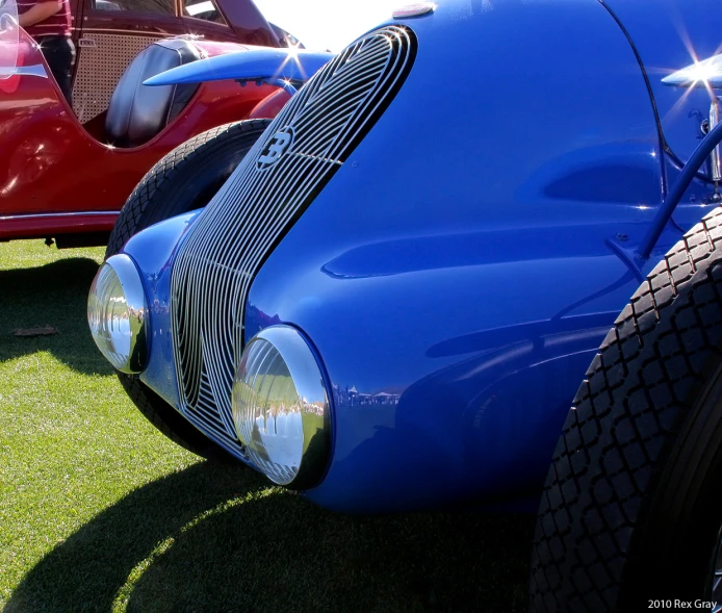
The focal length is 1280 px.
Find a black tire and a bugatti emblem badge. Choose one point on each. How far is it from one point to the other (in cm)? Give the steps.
Black tire: pixel (161, 204), depth ≈ 269.8 cm
Bugatti emblem badge: pixel (275, 148), depth ≈ 228.2 cm
Gap across the image ≈ 27.6 cm
Depth gap = 269.8 - 228.2 = 41.6 cm
Distance = sqrt(gap across the image^2 + depth gap^2) = sqrt(27.6^2 + 41.6^2) = 49.9 cm
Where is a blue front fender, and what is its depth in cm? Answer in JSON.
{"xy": [248, 67], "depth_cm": 289.0}
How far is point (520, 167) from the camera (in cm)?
207.2
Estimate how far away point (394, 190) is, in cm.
205.8
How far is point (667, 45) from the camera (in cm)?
219.7
